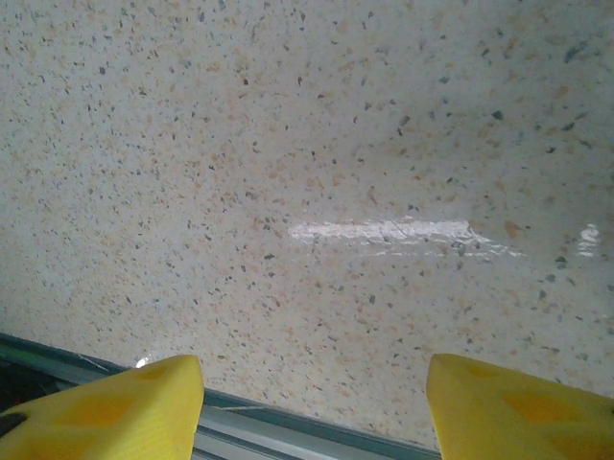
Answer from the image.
Give me the depth of the point at (x=249, y=183). [centimetres] No need to be exact.
About 15 centimetres

Give me the depth of the point at (x=126, y=225). [centimetres] No need to be exact.
About 21 centimetres

Give me the depth of the point at (x=376, y=445). [centimetres] No need to be exact.
About 19 centimetres

Give me the depth of the point at (x=54, y=21). [centimetres] No need to be exact.
About 17 centimetres

Give me the depth of the point at (x=497, y=189). [centimetres] No need to be exact.
About 11 centimetres

